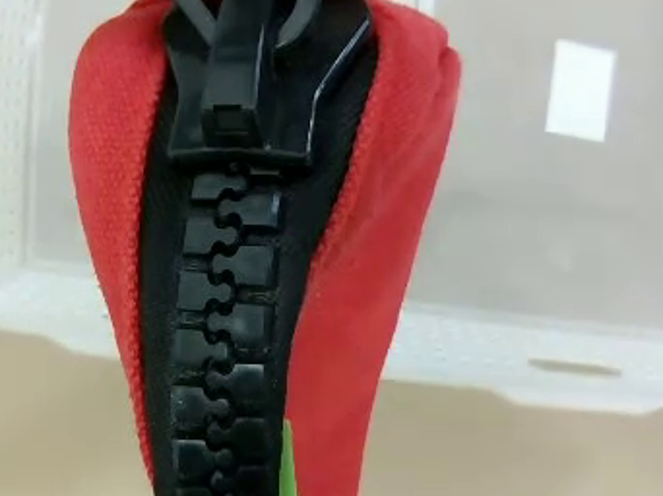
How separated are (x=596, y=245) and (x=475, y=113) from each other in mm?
101

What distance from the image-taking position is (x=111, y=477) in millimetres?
413

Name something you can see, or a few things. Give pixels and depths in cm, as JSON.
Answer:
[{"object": "pouch", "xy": [398, 177], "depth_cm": 11.4}]

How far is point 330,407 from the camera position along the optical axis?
5.23 inches

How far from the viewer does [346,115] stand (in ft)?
0.316

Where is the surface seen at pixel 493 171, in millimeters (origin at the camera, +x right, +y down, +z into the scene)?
(89, -41, 377)

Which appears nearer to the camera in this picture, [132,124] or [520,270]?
[132,124]

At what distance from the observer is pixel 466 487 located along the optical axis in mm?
413

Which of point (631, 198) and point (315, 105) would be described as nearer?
point (315, 105)

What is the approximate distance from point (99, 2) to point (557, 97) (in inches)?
10.07

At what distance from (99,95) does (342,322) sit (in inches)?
2.24

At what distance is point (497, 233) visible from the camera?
0.383 meters

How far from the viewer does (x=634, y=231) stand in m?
0.382

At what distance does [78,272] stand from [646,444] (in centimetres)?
36.4

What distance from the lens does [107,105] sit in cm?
9.6

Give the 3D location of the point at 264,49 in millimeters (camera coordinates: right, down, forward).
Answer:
(-8, -26, 91)

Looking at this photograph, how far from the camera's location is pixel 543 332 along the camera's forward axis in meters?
0.383
